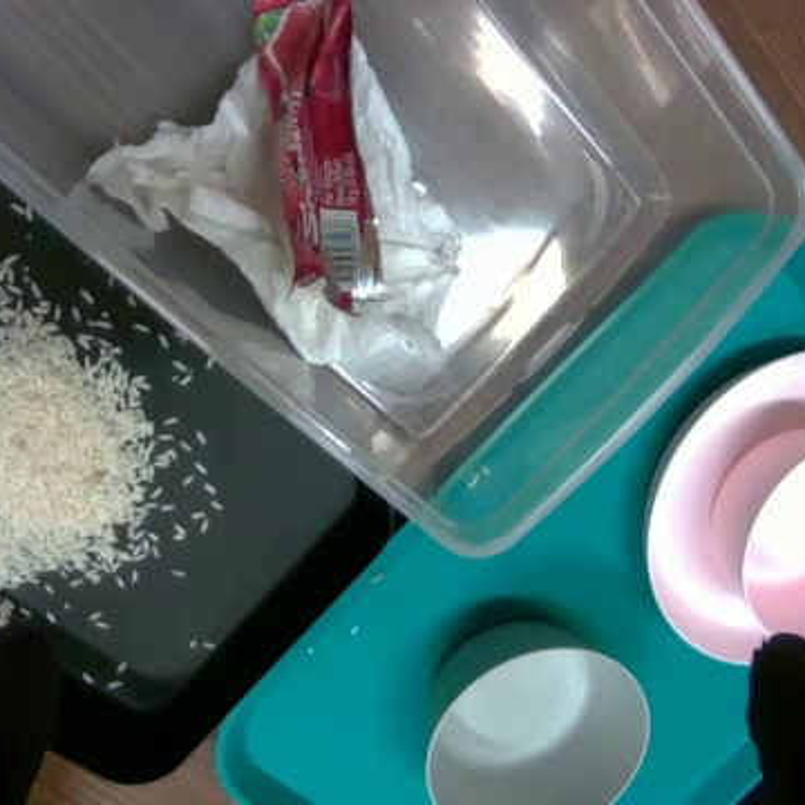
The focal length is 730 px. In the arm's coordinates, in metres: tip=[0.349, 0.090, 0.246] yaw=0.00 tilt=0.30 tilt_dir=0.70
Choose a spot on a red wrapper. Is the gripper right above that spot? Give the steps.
Red wrapper: at (347, 256)
Going straight down, the gripper lands at: (283, 352)
Offset right in the image: about 0.025 m
Offset up in the image: about 0.040 m
Image right, in the arm's axes = (cos(yaw), sin(yaw)) = (cos(0.00), sin(0.00)) = (1.000, 0.000)
Image up, in the arm's axes = (-sin(yaw), cos(yaw)) = (0.000, 1.000)
Move = offset right * image right + offset up * image up = 0.025 * (1.000, 0.000) + 0.040 * (0.000, 1.000) = (0.025, 0.040) m
New position = tip + move = (0.349, 0.090) + (0.025, 0.040) = (0.374, 0.130) m
Length of the move = sqrt(0.025^2 + 0.040^2) = 0.047 m
Lined up (within 0.02 m)? 0.047 >= 0.02, so no
